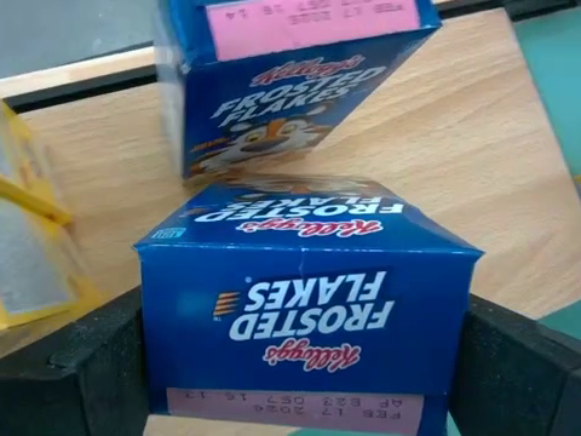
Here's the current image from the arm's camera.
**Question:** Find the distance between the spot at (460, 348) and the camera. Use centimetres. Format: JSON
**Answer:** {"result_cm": 8.5}

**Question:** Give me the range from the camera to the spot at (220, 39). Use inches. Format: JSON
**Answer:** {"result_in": 3.5}

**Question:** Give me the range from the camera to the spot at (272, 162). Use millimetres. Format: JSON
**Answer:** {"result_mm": 207}

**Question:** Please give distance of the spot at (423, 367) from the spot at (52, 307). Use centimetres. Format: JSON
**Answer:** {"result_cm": 9.3}

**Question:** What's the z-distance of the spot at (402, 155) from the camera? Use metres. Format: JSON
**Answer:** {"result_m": 0.245}

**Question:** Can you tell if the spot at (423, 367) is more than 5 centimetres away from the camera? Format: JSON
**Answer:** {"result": true}

